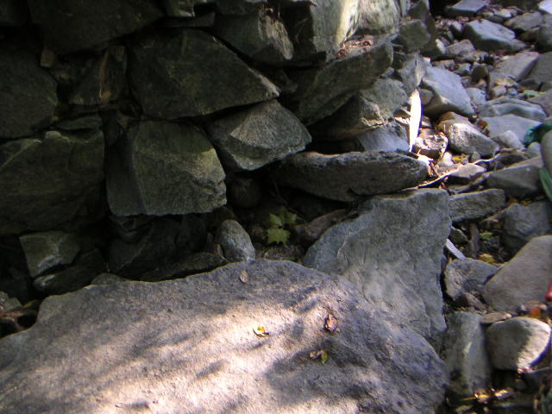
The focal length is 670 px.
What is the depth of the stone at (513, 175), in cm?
270.0
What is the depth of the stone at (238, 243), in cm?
220.0
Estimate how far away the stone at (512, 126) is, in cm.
360.0
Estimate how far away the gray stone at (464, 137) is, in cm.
340.0
